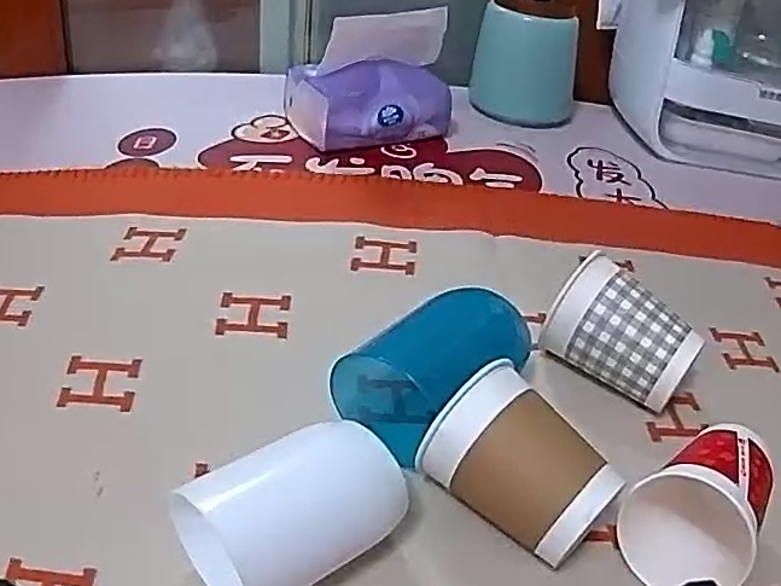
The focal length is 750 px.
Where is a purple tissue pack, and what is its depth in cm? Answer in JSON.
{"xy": [372, 100], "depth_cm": 65.0}
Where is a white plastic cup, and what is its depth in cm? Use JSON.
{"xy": [264, 526], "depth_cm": 29.3}
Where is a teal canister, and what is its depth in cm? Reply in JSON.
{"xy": [525, 45], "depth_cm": 68.2}
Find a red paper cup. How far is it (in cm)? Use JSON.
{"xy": [693, 520], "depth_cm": 31.7}
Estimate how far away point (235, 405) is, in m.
0.418
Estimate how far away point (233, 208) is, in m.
0.577
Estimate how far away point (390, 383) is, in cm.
37.0
